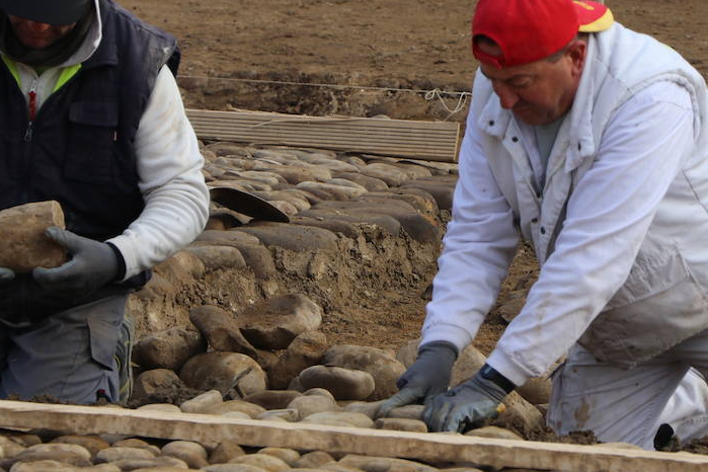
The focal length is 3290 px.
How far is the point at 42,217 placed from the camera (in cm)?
843

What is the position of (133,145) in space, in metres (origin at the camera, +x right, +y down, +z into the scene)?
(-0.60, -0.25, 8.92)

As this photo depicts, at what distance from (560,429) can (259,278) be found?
8.30 ft

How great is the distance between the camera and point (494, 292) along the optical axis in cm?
838

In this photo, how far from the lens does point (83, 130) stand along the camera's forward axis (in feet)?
28.9

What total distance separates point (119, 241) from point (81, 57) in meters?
0.51

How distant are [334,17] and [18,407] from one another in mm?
16872

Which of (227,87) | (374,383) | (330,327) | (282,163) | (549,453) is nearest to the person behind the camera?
(549,453)

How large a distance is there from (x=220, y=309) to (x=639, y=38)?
9.55 ft

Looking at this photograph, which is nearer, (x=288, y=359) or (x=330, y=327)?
(x=288, y=359)

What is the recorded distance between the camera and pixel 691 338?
28.6 ft

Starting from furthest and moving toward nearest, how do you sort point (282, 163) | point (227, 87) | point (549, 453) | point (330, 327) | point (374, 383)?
point (227, 87) > point (282, 163) > point (330, 327) > point (374, 383) > point (549, 453)

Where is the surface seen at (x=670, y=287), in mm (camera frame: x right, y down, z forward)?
(785, 127, 8147)

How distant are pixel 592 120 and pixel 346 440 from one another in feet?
3.13

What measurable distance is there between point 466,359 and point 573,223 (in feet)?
6.31

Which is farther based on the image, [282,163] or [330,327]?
[282,163]

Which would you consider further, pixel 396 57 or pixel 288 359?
pixel 396 57

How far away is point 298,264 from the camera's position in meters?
11.9

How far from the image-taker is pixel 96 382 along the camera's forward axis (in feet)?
30.0

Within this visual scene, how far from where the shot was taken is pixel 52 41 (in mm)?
8539

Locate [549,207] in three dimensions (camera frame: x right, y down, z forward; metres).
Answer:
(0.47, -0.07, 7.95)

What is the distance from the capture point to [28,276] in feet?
28.8

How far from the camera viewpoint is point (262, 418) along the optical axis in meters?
7.86
